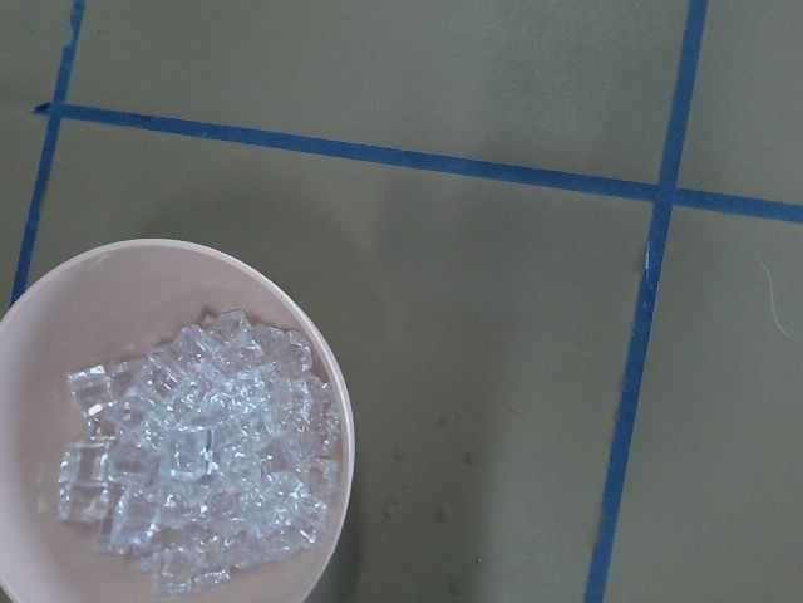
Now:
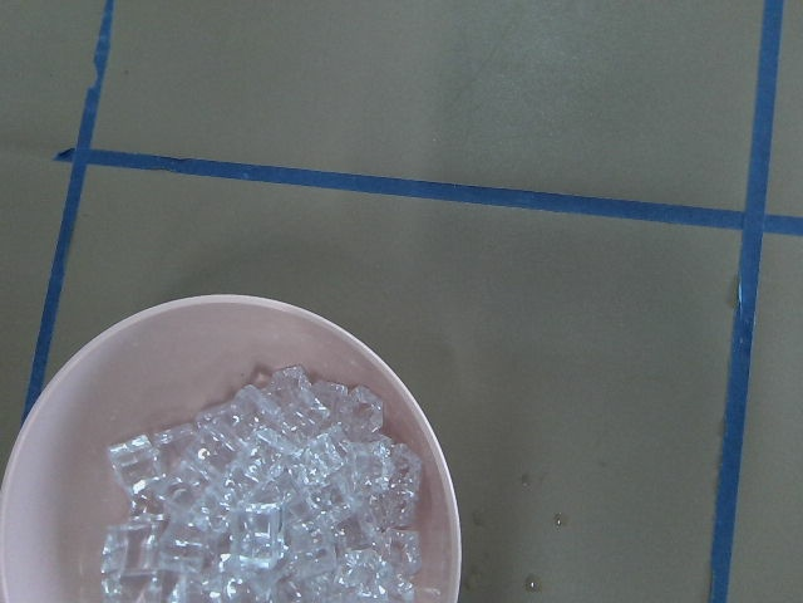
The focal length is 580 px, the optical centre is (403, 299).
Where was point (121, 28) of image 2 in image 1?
out of view
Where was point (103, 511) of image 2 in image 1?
[62, 430]
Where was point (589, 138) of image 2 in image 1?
[520, 110]
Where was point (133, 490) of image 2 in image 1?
[88, 413]
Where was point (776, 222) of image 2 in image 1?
[685, 196]
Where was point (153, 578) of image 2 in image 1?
[104, 490]
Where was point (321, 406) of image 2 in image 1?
[256, 345]
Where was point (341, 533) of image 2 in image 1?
[269, 458]
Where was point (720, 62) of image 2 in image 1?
[648, 41]
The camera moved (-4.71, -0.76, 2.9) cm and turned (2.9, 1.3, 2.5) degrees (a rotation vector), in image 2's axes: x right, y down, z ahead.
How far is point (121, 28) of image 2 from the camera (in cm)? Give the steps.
Match in image 1: out of view, so can't triangulate
Estimated depth: about 38.0 cm
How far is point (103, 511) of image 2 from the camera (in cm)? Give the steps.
Match in image 1: (62, 430)
Lens distortion: small
Corrected for the turn = (62, 430) rotated by (-2.9, -1.3, -2.5) degrees = (46, 479)
Shift in x = 46 - 103 = -57 px
Pixels from centre = 46 - 403 = -357 px
Depth = (focal length * move right - pixels from centre * move ahead) / shift = (580 * (-4.71) - (-357) * 2.9) / (-57) = (-2731.8 - (-1035.3)) / (-57) = -1696.5 / (-57) = 29.8 cm
